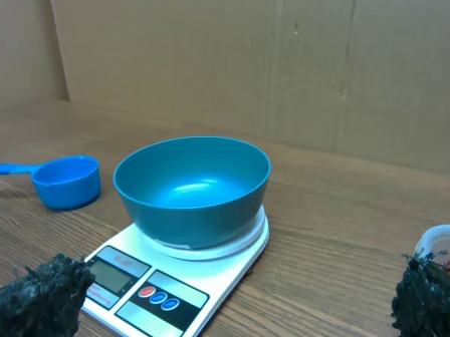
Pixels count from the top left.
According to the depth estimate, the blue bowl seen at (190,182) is 432 mm from the camera.
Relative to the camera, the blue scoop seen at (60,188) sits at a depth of 435 mm.
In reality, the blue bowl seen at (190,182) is 152 mm wide.
